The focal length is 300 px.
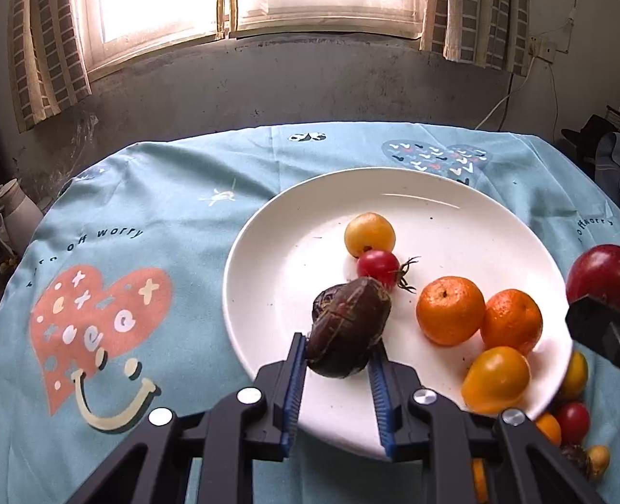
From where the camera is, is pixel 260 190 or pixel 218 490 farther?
pixel 260 190

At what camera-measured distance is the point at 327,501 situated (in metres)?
0.116

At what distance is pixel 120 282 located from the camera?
0.701ft

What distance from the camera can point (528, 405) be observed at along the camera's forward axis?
0.117 m

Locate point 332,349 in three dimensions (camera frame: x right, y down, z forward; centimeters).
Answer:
(0.7, 3.4, 9.8)

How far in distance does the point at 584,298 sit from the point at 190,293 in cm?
23.2

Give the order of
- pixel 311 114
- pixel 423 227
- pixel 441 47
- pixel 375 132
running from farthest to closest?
pixel 311 114
pixel 441 47
pixel 375 132
pixel 423 227

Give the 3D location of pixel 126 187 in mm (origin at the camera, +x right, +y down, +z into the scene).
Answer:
(-257, -92, 348)

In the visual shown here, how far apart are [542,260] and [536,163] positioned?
25.6cm

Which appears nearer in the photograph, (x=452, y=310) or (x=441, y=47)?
(x=452, y=310)

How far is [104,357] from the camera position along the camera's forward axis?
0.165 m

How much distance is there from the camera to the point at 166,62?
686 mm

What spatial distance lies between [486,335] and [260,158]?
30.3cm

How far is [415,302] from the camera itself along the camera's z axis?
7.99 inches

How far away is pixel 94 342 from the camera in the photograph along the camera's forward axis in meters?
0.172

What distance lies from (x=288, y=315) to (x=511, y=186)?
1.000ft

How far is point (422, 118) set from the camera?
2.899ft
